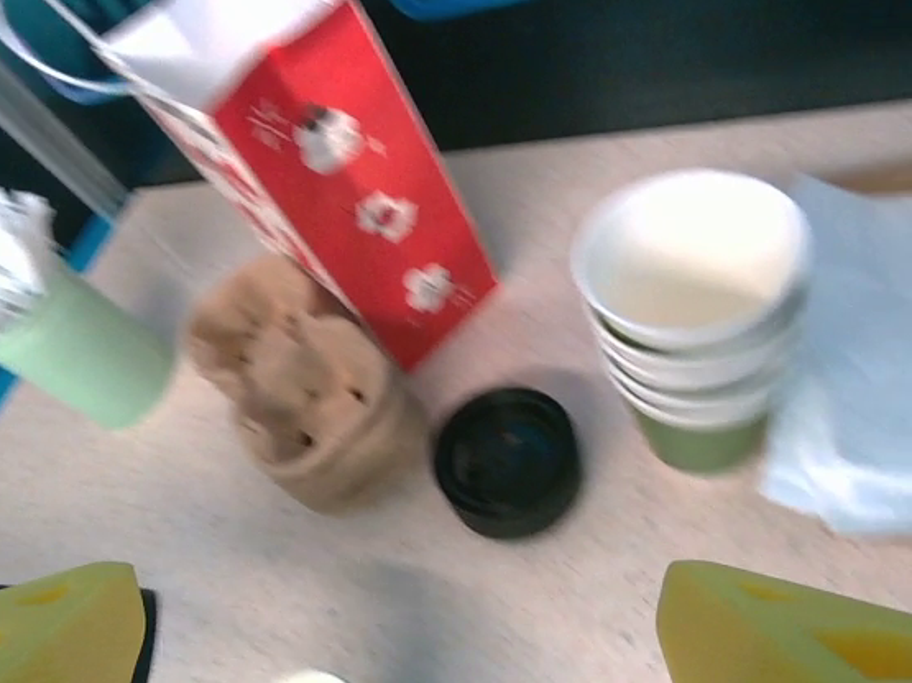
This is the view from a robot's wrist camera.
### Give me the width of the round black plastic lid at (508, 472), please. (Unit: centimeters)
8.4cm

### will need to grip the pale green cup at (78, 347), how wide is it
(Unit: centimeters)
10.0cm

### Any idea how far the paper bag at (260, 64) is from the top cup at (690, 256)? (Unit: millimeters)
237mm

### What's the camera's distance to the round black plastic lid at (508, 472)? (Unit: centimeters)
39.7cm

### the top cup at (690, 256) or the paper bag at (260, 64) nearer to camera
The top cup

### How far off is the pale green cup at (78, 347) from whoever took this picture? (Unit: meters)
0.557m

